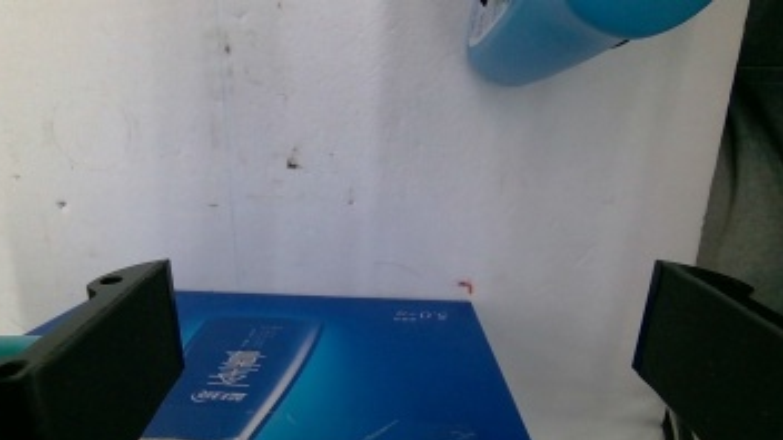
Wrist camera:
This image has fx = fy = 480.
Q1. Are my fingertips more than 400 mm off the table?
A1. Nope.

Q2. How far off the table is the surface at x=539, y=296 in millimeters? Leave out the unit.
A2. 0

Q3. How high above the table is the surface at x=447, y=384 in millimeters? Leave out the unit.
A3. 110

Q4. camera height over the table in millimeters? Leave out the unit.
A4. 303

